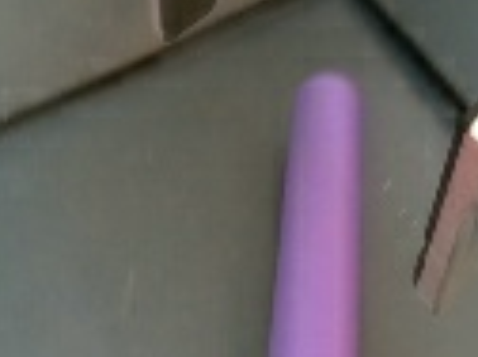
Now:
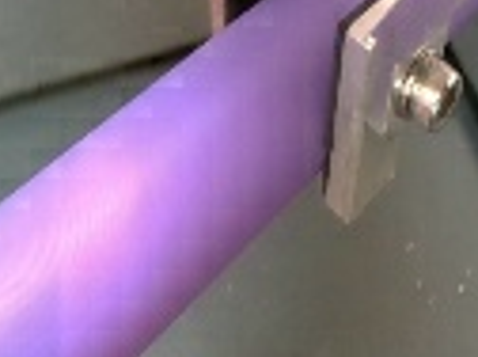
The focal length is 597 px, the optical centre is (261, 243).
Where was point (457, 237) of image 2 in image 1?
[424, 170]
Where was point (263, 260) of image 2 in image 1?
[260, 224]
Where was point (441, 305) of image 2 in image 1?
[423, 227]
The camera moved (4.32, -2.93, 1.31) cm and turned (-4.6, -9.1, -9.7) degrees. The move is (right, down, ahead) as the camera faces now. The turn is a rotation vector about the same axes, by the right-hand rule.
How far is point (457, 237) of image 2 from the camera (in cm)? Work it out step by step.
Match in image 1: (424, 170)
Lens distortion: small, but non-square pixels can throw off triangulation
Estimated depth ≈ 25.2 cm
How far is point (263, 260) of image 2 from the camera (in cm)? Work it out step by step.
Match in image 1: (260, 224)
Lens distortion: small
Corrected for the turn = (260, 224) rotated by (4.6, 9.1, 9.7) degrees = (363, 184)
Shift in x = 363 - 263 = 100 px
Pixels from centre = 363 - 261 = 102 px
Depth = (focal length · move right - pixels from centre · move ahead) / shift = (597 · 4.32 - 102 · 1.31) / 100 = (2579.04 - 133.62) / 100 = 2445.42 / 100 = 24.5 cm
